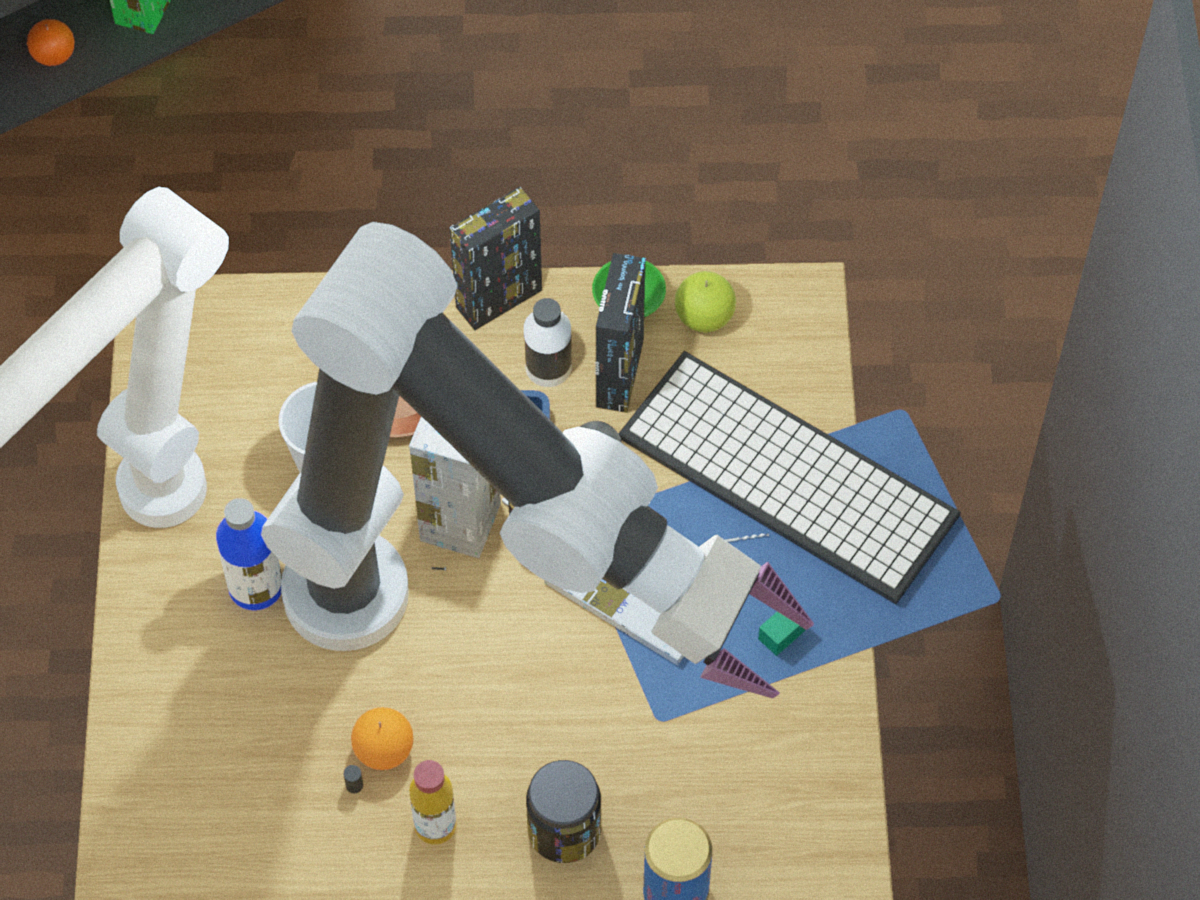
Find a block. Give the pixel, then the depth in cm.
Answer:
[779, 633], 303.4 cm

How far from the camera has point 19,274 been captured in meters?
4.305

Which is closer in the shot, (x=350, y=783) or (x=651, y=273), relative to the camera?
(x=350, y=783)

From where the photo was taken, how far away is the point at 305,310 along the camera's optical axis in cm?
247.8

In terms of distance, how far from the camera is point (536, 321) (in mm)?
3128

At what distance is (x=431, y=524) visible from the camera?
3.077 metres

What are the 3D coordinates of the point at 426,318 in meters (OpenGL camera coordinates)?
(-0.149, 0.113, -2.499)

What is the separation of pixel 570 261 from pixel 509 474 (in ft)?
5.881

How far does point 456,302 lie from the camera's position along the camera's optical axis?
3253mm

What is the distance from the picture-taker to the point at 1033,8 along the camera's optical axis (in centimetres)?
455.0

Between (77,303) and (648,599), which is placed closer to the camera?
(648,599)

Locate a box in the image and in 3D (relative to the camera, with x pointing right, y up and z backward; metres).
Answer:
[619,332], at (0.021, 0.124, -3.057)

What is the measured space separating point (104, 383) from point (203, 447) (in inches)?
42.35

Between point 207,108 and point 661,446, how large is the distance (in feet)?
5.078

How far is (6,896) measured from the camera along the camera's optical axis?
150.51 inches

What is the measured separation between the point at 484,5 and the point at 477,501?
171.3cm

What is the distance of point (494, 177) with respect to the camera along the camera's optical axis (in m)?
4.391

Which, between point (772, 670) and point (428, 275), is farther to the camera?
point (772, 670)

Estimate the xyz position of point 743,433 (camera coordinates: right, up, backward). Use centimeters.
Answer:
(15.6, 1.8, -316.7)
